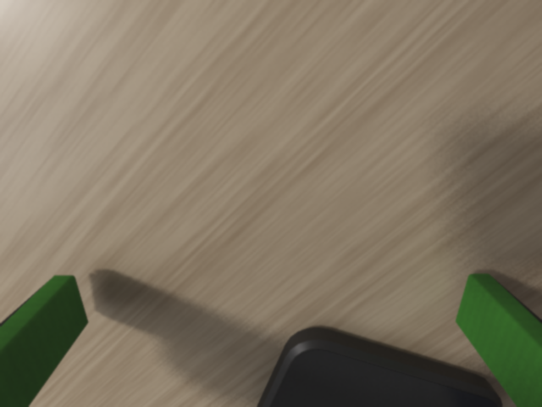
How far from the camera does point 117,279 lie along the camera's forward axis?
0.305ft

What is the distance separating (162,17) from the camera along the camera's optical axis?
0.070 m

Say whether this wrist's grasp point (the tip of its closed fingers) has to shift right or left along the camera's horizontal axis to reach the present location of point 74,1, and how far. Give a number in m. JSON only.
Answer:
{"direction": "left", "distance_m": 0.043}

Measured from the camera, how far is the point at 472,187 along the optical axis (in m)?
0.081

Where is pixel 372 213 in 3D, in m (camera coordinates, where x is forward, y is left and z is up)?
(0.084, -0.027, -0.003)

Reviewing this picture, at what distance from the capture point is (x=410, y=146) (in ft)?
0.255

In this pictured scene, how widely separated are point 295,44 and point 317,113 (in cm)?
1.6

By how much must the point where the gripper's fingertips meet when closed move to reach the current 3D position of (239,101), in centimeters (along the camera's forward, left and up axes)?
(-1.2, 0.8, 5.0)

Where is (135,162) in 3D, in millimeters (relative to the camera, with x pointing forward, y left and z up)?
(81, 34, 10)

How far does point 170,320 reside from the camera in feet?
0.319

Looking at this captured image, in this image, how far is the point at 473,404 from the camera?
0.310 ft

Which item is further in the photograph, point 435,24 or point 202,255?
point 202,255

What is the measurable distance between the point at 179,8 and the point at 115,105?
2.7 centimetres

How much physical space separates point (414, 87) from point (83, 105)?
0.256 feet

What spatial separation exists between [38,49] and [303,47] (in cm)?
6.0

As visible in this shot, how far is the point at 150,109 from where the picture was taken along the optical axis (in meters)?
0.076

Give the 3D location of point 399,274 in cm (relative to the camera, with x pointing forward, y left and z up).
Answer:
(9.0, -3.6, -2.0)

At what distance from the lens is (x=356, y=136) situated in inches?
3.04

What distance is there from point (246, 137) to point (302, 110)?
1.5cm

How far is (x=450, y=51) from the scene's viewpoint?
7.0 cm

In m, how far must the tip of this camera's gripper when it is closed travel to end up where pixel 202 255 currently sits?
0.023

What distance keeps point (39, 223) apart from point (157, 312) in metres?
0.041

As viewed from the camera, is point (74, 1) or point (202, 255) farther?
point (202, 255)
